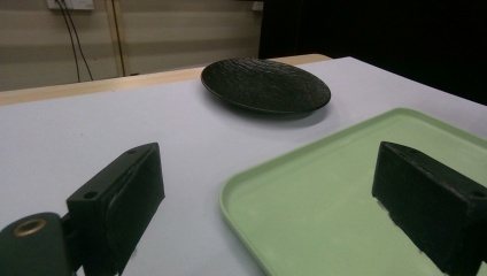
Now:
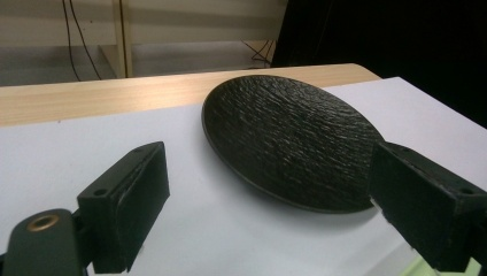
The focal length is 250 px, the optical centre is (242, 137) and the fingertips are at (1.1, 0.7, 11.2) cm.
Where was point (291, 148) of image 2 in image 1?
[262, 94]
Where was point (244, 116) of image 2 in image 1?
[229, 81]
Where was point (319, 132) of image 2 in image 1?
[282, 87]
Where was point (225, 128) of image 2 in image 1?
[217, 85]
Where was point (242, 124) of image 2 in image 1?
[228, 84]
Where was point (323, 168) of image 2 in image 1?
[284, 102]
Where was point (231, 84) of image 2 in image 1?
[217, 64]
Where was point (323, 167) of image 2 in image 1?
[284, 101]
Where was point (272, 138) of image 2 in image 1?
[249, 90]
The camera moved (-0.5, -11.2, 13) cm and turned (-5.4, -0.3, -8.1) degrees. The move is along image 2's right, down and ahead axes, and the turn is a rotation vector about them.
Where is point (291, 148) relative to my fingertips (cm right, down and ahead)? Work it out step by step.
Same point in image 1: (262, 94)
Lens distortion: small
With the camera's turn undone = (262, 94) rotated by (5.4, 0.3, 8.1) degrees = (271, 73)
Parallax in y = 73 − 148 = -75 px
Pixels from centre = 73 − 137 = -64 px
Depth = (focal length × move down − pixels from centre × move ahead) / parallax = (250 × (-11.2) − (-64) × 13) / (-75) = (-2800 − (-832)) / (-75) = -1968 / (-75) = 26.2 cm
Right of the camera = (x − centre x) × depth / focal length = (291 − 242) × 26.2 / 250 = 5.1 cm
Down from the camera = (y − centre y) × depth / focal length = (148 − 137) × 26.2 / 250 = 1.2 cm
Offset = (right, down, depth) − fingertips = (5.1, 1.2, 26.2) − (1.1, 0.7, 11.2) = (4.0, 0.5, 15.0) cm
Between the fingers? no
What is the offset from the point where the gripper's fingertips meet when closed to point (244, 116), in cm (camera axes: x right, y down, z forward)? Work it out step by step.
Same point in image 1: (229, 81)
Lens distortion: small
With the camera's turn undone = (229, 81) rotated by (5.4, 0.3, 8.1) degrees = (240, 55)
Parallax in y = 55 − 116 = -61 px
Pixels from centre = 55 − 137 = -82 px
Depth = (focal length × move down − pixels from centre × move ahead) / parallax = (250 × (-11.2) − (-82) × 13) / (-61) = (-2800 − (-1066)) / (-61) = -1734 / (-61) = 28.4 cm
Right of the camera = (x − centre x) × depth / focal length = (244 − 242) × 28.4 / 250 = 0.2 cm
Down from the camera = (y − centre y) × depth / focal length = (116 − 137) × 28.4 / 250 = -2.4 cm
Offset = (right, down, depth) − fingertips = (0.2, -2.4, 28.4) − (1.1, 0.7, 11.2) = (-0.9, -3.1, 17.2) cm
Between the fingers? no
